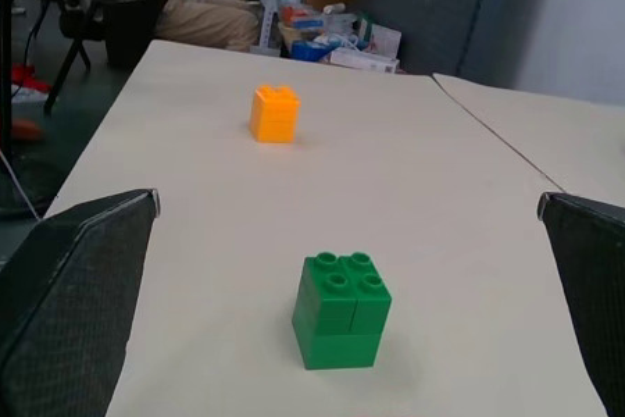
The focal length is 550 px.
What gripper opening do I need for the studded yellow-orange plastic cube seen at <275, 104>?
1.5 inches

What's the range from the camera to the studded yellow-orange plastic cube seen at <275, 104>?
17.3 inches

